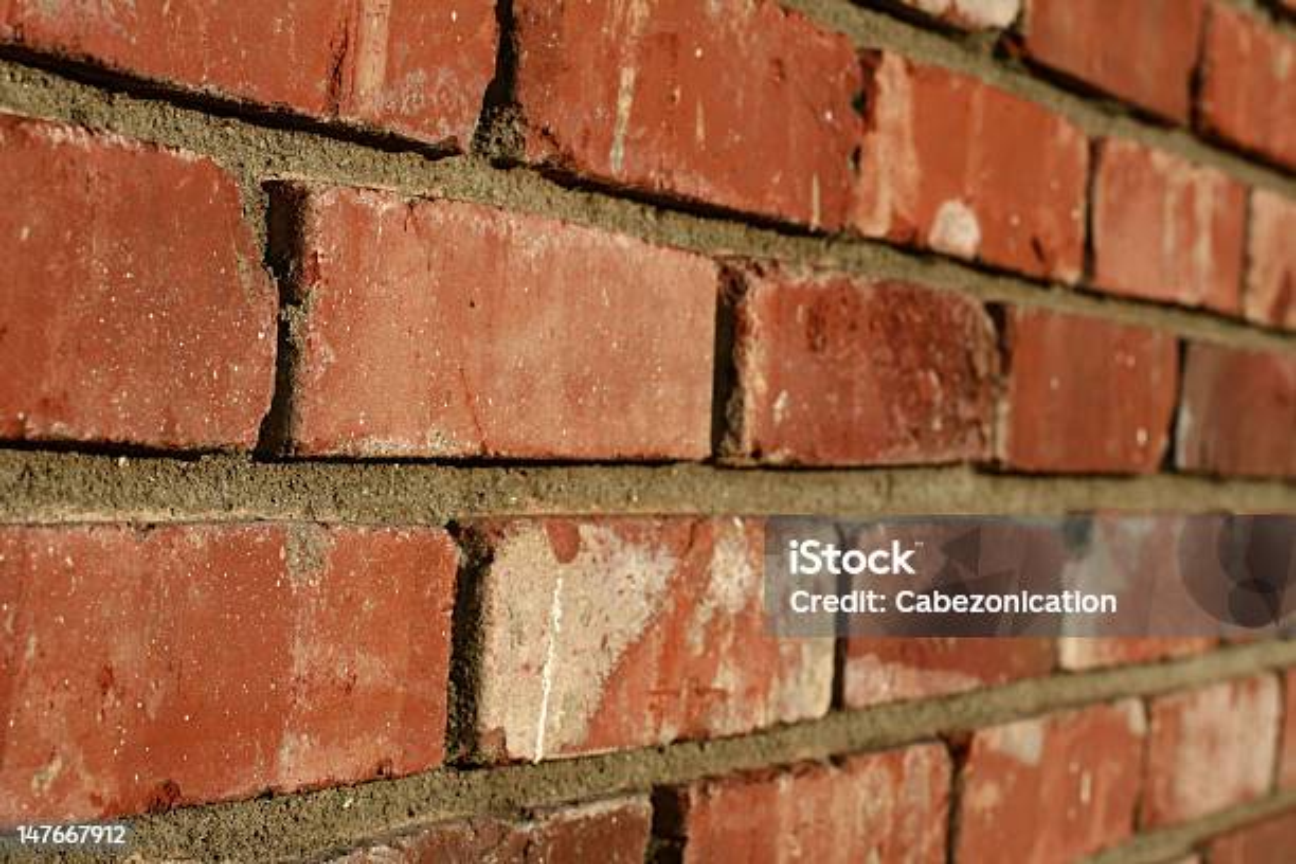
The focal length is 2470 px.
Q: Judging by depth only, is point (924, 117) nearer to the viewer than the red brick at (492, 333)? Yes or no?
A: no
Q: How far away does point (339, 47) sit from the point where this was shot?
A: 0.599 meters
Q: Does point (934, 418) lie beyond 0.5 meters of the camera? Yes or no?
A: yes
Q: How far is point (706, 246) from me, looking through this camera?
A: 0.694 meters
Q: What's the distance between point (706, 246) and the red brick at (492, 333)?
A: 0.087 meters
